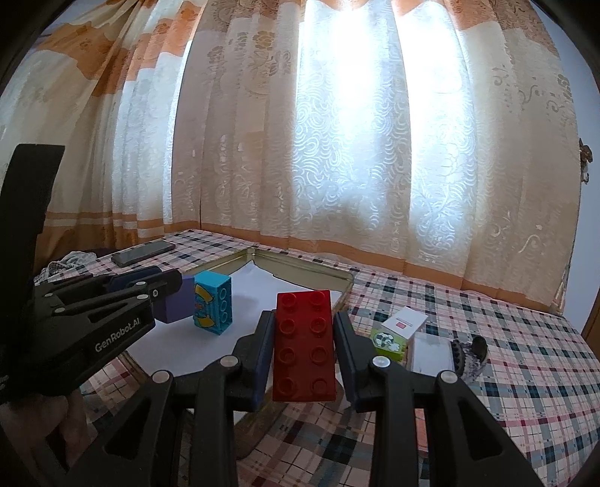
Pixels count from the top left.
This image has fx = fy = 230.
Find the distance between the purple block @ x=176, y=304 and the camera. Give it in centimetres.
around 17.2 cm
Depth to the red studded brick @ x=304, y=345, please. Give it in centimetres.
around 10.9 cm
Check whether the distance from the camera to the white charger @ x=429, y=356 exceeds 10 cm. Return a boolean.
true
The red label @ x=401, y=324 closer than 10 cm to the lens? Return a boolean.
false
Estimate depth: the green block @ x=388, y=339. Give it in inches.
around 8.9 in
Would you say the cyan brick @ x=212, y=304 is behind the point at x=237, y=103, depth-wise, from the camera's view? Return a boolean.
false
